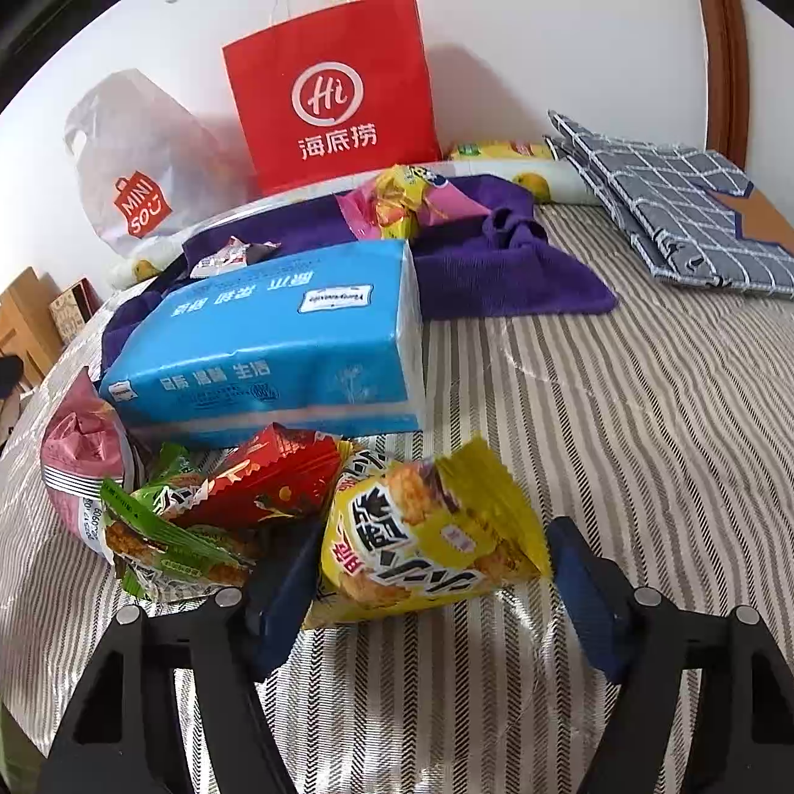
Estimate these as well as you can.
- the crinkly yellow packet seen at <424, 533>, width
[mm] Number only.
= 55
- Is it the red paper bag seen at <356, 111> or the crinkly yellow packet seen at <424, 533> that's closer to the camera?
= crinkly yellow packet
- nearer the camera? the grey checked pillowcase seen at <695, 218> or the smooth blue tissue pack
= smooth blue tissue pack
